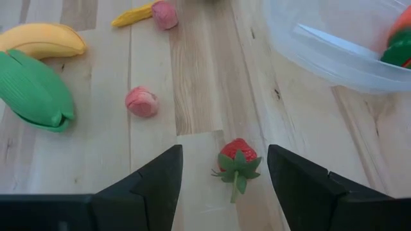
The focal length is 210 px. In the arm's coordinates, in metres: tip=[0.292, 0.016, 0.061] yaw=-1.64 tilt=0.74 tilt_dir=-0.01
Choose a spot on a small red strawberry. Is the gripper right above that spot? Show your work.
Small red strawberry: at (239, 157)
Going straight down, the gripper lands at: (224, 166)
Gap right in the image ~ 0.012 m
Gap up in the image ~ 0.007 m
Image right, in the arm's axes = (cos(yaw), sin(yaw)) = (cos(-1.64), sin(-1.64)) = (-0.069, -0.998)
Image up, in the arm's axes = (-sin(yaw), cos(yaw)) = (0.998, -0.069)
Move = gap right * image right + gap up * image up = 0.012 * (-0.069, -0.998) + 0.007 * (0.998, -0.069) = (0.006, -0.012) m
Goal = tip + move = (0.292, 0.016) + (0.006, -0.012) = (0.298, 0.004) m
Distance to move = sqrt(0.006**2 + (-0.012)**2) = 0.013 m
Lined up (within 0.02 m)? 0.013 < 0.02, so yes
